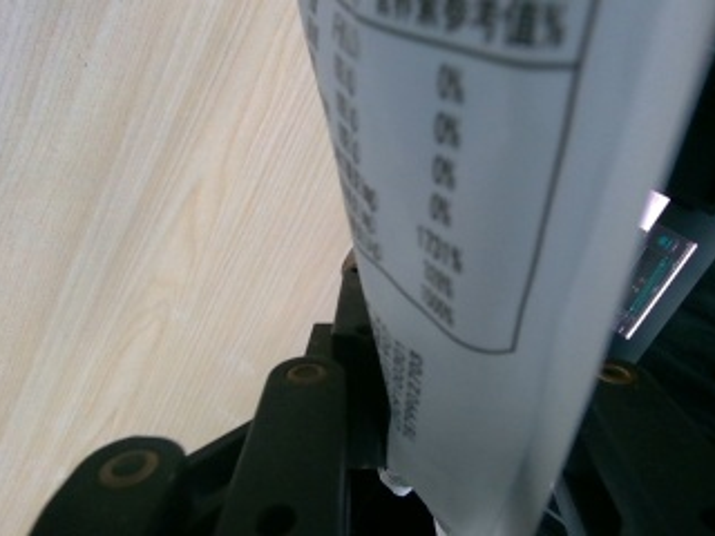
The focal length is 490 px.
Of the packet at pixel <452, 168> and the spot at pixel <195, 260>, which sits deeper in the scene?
spot at pixel <195, 260>
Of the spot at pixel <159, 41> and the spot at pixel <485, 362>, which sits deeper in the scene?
spot at pixel <159, 41>
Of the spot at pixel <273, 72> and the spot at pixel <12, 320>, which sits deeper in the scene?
spot at pixel <273, 72>
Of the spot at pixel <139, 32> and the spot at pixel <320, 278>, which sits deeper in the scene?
spot at pixel <320, 278>
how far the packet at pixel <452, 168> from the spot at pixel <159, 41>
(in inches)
7.3
